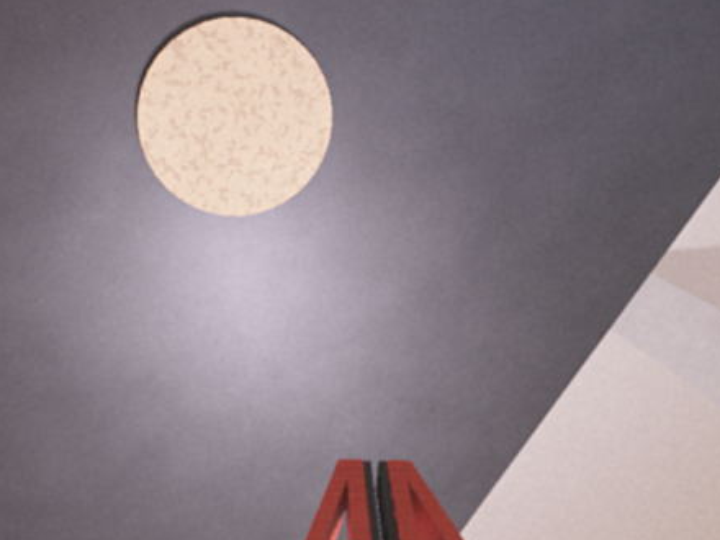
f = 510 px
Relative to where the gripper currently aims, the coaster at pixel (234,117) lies 2.0 in left and 0.9 in up.
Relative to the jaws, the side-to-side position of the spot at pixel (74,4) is 4.4 in left.
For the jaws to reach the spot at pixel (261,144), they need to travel 1.5 in left, 0.3 in up and 8.0 in forward.
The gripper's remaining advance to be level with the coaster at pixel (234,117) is 7.8 in.
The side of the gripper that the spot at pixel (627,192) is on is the right.
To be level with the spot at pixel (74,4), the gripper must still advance 7.1 in.
